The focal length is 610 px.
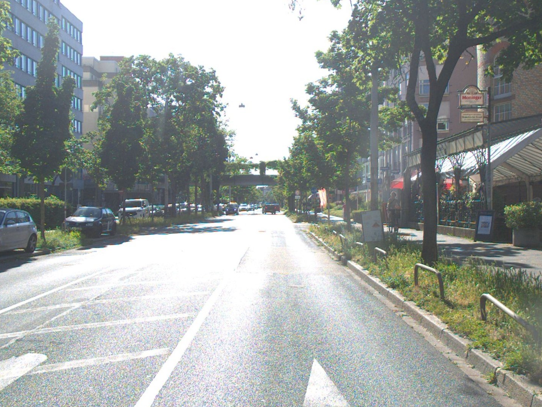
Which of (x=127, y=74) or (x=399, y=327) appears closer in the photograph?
(x=399, y=327)

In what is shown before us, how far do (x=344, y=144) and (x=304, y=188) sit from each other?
38.6 metres

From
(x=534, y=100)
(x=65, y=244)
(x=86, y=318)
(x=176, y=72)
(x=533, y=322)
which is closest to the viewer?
(x=533, y=322)

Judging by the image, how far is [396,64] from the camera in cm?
1461

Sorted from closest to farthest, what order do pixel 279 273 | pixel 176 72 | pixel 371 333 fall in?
pixel 371 333 < pixel 279 273 < pixel 176 72

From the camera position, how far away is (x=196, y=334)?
7.39 metres

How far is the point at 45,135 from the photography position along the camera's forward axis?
2333 centimetres

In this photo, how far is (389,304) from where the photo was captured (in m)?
10.1

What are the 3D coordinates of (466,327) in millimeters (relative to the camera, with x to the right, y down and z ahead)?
(2251, 1366, 7015)

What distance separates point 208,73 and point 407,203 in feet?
89.7

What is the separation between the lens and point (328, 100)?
2473 centimetres

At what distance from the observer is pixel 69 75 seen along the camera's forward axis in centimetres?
2497

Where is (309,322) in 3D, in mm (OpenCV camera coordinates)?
(519, 1542, 8368)

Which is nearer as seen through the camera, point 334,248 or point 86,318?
point 86,318

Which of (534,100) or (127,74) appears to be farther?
(127,74)

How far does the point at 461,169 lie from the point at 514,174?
5.07m

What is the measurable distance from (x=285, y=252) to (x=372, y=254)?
4.89 meters

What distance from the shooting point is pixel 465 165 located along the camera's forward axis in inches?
954

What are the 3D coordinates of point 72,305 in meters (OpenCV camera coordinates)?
(-3.03, 1.48, 9.47)

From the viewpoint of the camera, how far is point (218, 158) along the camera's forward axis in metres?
72.2

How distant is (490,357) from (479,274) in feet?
13.8

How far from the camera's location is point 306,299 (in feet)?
34.3

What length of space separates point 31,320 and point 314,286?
18.4ft
